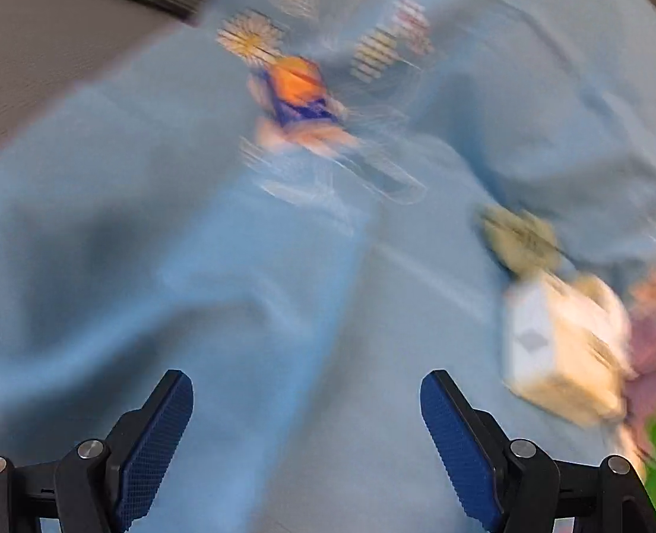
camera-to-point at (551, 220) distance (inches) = 15
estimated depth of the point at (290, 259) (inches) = 9
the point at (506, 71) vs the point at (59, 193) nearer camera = point at (59, 193)
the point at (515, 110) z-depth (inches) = 13
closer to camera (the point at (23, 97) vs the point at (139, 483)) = point at (139, 483)
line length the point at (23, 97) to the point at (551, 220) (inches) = 21
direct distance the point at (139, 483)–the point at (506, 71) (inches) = 16
